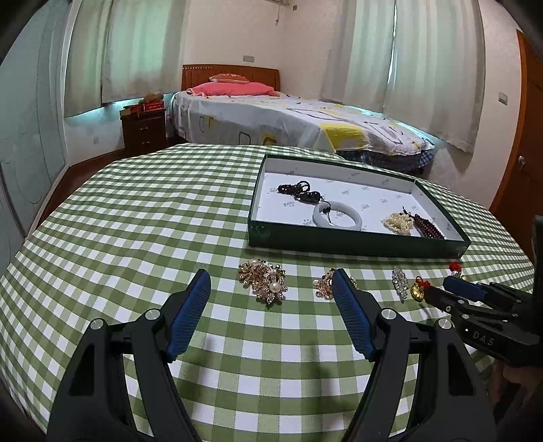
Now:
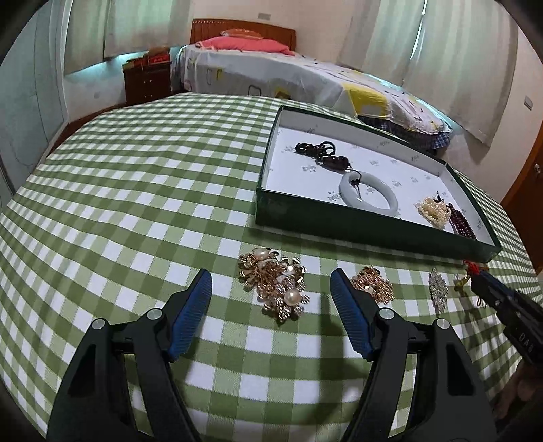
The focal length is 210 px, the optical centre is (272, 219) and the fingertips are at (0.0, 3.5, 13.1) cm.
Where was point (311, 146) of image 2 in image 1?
[290, 186]
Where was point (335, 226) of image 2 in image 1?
[308, 243]
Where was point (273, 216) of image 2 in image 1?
[261, 239]
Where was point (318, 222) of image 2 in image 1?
[295, 241]
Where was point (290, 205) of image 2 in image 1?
[273, 230]
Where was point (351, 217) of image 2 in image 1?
[321, 235]
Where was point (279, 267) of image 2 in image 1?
[265, 268]
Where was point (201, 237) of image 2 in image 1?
[211, 256]
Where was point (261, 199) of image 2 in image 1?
[251, 228]
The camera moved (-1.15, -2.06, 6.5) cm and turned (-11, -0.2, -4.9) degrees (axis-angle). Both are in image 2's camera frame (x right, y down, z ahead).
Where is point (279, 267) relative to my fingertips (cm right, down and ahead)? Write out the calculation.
In image 1: (265, 268)
Lens distortion: small
Without the rotation = (265, 268) rotated by (11, 0.2, 4.9) degrees = (264, 226)
Disparity in y = 226 - 267 = -41 px
Pixels from centre = 226 - 219 = 7 px
Depth = (focal length × move down - pixels from centre × move ahead) / disparity = (210 × (-2.06) - 7 × 6.5) / (-41) = (-432.6 - 45.5) / (-41) = -478.1 / (-41) = 11.7 cm
Right of the camera = (x - centre x) × depth / focal length = (279 - 272) × 11.7 / 210 = 0.4 cm
Down from the camera = (y - centre y) × depth / focal length = (267 - 219) × 11.7 / 210 = 2.7 cm
Offset = (right, down, depth) - fingertips = (0.4, 2.7, 11.7) - (0.0, 3.5, 13.1) = (0.4, -0.8, -1.4) cm
If I closed now, would that point be between the fingertips? maybe
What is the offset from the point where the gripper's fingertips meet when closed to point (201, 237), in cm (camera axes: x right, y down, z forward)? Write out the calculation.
In image 1: (211, 256)
Lens distortion: small
Without the rotation = (211, 256) rotated by (11, 0.2, 4.9) degrees = (211, 210)
Disparity in y = 210 - 237 = -27 px
Pixels from centre = 210 - 219 = -9 px
Depth = (focal length × move down - pixels from centre × move ahead) / disparity = (210 × (-2.06) - (-9) × 6.5) / (-27) = (-432.6 - (-58.5)) / (-27) = -374.1 / (-27) = 13.9 cm
Right of the camera ≈ -4.9 cm
Down from the camera ≈ 1.3 cm
Offset = (right, down, depth) - fingertips = (-4.9, 1.3, 13.9) - (0.0, 3.5, 13.1) = (-4.9, -2.2, 0.8) cm
If I closed now, would that point be between the fingertips? no
